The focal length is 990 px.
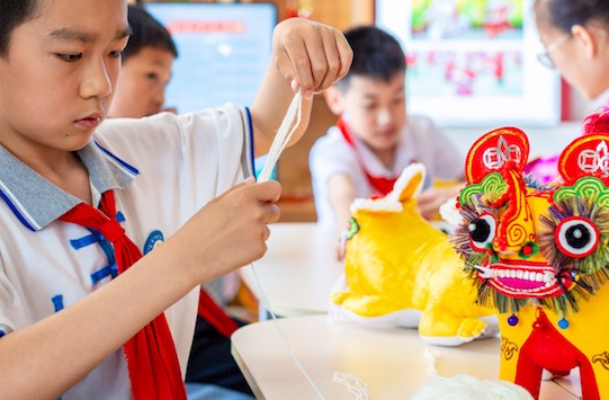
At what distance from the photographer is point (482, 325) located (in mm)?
1155

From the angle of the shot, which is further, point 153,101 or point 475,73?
point 475,73

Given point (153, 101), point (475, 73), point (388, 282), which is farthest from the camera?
point (475, 73)

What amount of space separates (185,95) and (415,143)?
1077mm

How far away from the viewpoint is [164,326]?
3.56ft

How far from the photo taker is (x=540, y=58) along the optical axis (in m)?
2.10

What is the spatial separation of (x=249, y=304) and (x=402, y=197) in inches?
29.3

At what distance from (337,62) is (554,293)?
1.23 feet

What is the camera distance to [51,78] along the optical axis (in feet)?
3.24

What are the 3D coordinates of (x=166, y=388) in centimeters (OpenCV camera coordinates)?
(-14, 19, 104)

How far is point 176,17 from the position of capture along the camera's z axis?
332 centimetres

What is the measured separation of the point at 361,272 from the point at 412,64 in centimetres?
246

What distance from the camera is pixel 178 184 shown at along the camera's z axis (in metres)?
1.28

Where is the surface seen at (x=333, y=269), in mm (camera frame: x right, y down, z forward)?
(49, 116, 1655)

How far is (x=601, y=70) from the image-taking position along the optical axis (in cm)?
194

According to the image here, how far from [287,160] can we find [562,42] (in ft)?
5.76

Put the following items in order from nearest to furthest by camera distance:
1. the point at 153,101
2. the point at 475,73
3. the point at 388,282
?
the point at 388,282 < the point at 153,101 < the point at 475,73

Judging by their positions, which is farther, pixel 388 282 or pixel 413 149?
pixel 413 149

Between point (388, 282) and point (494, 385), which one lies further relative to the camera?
point (388, 282)

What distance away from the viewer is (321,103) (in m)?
3.55

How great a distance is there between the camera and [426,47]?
12.0ft

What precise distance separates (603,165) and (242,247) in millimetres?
331

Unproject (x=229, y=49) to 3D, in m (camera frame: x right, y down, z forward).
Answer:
(-0.25, -0.51, 3.34)
